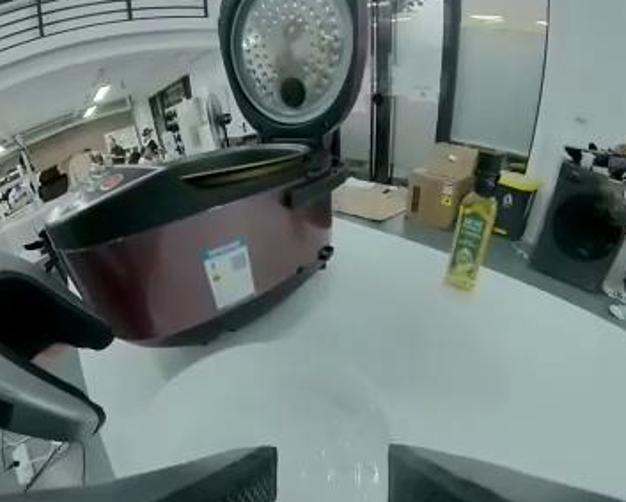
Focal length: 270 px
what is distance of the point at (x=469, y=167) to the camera 231.8 centimeters
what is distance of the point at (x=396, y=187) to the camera 344.2 centimeters
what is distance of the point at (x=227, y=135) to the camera 404.4 centimeters
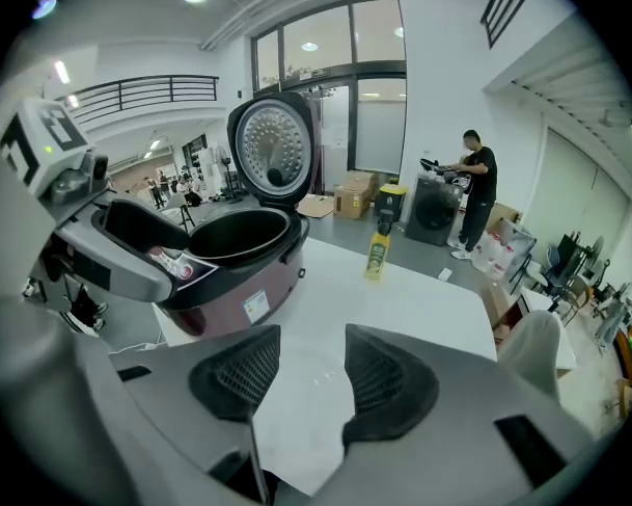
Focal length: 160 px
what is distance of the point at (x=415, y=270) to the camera 154.4 centimeters
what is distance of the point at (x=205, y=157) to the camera 353.7 centimeters
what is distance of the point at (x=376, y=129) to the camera 224.4 centimeters
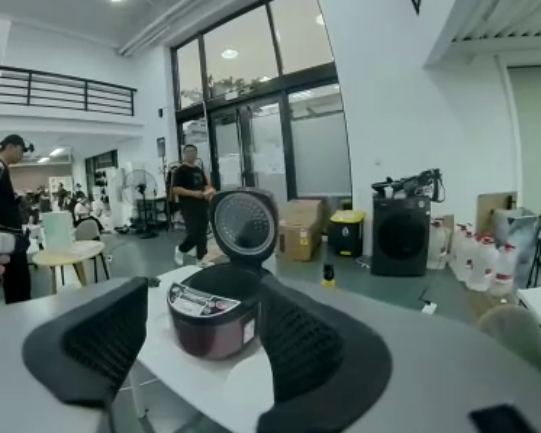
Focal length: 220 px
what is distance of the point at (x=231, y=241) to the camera 83.3 centimeters
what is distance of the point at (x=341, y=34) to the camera 256.1 centimeters
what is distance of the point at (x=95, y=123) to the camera 328.6 centimeters
